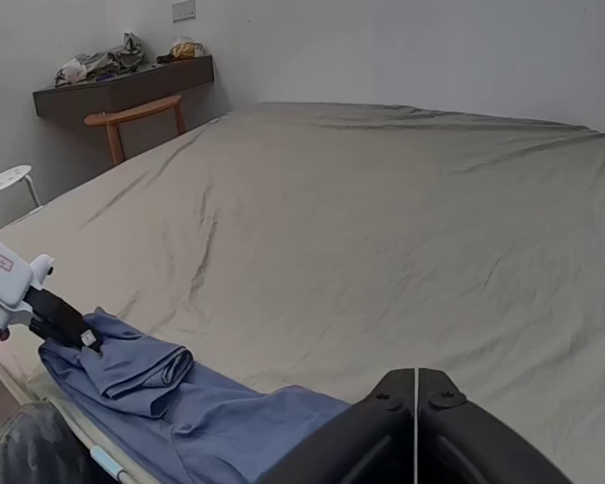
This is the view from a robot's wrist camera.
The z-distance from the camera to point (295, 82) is 168.7 cm.
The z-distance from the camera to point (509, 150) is 98.8 cm.
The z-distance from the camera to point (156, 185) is 102.8 cm.
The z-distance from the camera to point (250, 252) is 69.5 cm.
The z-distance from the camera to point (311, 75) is 162.9 cm.
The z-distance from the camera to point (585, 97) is 108.3 cm.
